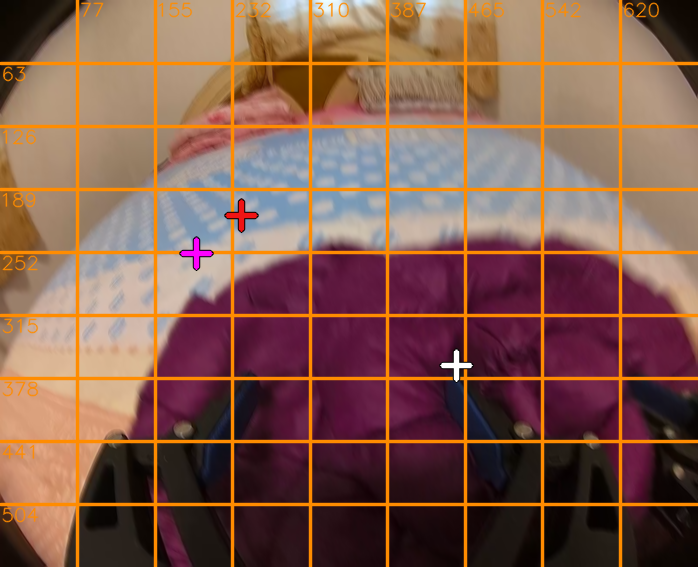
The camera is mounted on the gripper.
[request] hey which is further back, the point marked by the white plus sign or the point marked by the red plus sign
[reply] The point marked by the red plus sign.
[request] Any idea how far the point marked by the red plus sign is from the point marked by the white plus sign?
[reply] 301 mm.
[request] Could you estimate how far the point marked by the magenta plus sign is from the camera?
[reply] 261 mm.
